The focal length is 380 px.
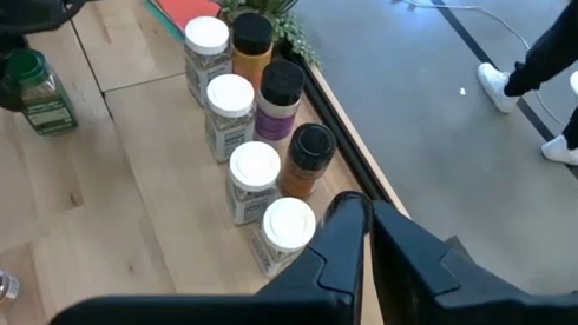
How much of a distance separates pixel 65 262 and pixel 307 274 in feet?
1.45

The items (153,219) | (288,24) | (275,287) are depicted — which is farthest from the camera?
(288,24)

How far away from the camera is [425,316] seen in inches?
2.35

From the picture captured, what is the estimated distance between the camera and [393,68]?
174.5 centimetres

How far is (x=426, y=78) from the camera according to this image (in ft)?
5.73

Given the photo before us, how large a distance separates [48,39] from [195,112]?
25.1 centimetres

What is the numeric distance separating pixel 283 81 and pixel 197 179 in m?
0.15

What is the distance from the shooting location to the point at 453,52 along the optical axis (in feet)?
6.11

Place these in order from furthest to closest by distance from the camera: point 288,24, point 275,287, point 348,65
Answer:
point 348,65 > point 288,24 > point 275,287

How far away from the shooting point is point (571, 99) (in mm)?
1834

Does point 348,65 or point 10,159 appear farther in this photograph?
point 348,65

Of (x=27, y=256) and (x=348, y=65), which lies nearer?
(x=27, y=256)

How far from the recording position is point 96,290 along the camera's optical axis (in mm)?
421

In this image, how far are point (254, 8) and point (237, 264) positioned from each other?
0.35 meters

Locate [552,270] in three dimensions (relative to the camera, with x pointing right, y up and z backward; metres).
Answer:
(1.004, -0.413, -1.358)

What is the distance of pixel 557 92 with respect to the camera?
1.84 metres

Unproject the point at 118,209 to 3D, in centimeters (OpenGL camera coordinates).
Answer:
(-19.3, -5.3, -46.2)

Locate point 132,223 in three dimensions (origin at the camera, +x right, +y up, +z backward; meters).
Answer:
(-0.175, -0.068, -0.457)

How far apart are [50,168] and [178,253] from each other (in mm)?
197

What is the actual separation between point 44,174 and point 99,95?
0.399 feet

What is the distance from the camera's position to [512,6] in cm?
213.7

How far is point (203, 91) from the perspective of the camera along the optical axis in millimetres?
457

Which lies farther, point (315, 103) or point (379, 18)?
point (379, 18)
